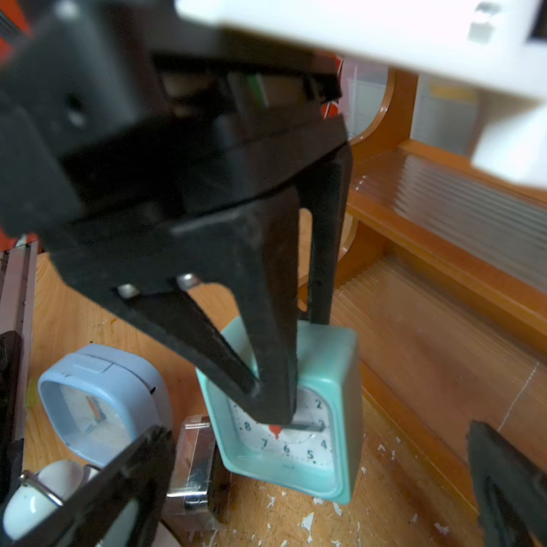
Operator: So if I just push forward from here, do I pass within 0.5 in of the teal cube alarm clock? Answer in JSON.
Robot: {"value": false}
